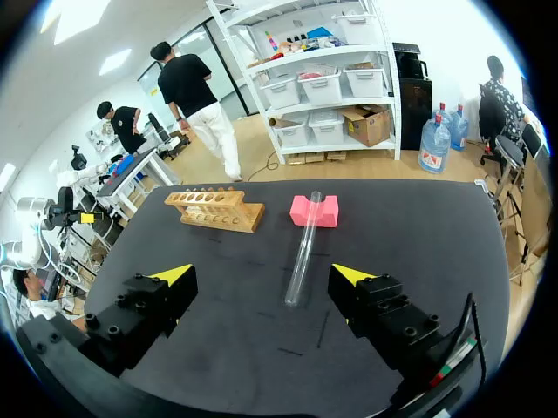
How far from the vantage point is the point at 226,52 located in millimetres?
2513

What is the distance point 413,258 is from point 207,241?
0.409m

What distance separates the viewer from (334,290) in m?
0.097

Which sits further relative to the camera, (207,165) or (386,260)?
(207,165)

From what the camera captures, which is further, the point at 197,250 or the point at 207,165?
the point at 207,165

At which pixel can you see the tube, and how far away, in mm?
[304,246], 290 mm

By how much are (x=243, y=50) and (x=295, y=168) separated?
55.41 inches

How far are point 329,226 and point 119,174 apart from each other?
2.223 meters

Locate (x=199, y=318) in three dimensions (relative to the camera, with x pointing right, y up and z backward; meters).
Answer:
(-0.125, -0.208, -0.269)

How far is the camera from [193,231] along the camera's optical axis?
17.11 inches

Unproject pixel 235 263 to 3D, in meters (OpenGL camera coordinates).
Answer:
(-0.061, -0.113, -0.331)

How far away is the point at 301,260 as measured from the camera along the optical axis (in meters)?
0.277

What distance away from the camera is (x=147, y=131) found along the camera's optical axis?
3535 mm

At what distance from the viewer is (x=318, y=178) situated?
5.165ft

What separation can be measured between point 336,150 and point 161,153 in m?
3.905

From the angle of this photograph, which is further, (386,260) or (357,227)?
(357,227)

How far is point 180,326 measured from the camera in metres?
0.261

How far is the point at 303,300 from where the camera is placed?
0.798 feet
